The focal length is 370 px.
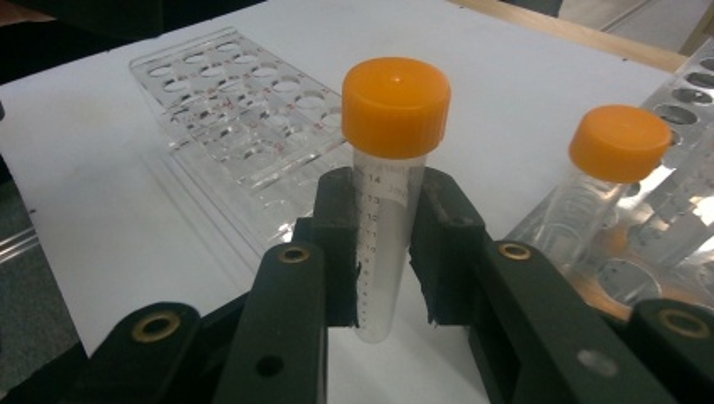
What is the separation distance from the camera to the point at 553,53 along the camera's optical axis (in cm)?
38.2

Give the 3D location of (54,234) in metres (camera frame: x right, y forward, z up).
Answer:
(-0.196, 0.236, -0.021)

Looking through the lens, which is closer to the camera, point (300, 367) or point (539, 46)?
point (300, 367)

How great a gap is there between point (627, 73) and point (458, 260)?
39.0 cm

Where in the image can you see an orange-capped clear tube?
[388, 211]

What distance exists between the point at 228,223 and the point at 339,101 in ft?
0.354

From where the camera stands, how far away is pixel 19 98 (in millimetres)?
344

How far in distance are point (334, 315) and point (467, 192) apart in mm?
194

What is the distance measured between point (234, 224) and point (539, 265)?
0.204 metres

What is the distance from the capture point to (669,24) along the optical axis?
2020 mm

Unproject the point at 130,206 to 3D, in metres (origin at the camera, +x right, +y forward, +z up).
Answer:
(-0.156, 0.251, -0.003)

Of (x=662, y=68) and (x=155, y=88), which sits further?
(x=662, y=68)

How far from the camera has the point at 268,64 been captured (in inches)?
9.32

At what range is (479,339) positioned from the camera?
0.251 feet

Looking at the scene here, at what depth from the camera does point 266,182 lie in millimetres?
164

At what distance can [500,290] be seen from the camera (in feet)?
0.213

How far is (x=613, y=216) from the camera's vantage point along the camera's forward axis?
142mm

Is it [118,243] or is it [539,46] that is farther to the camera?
[539,46]
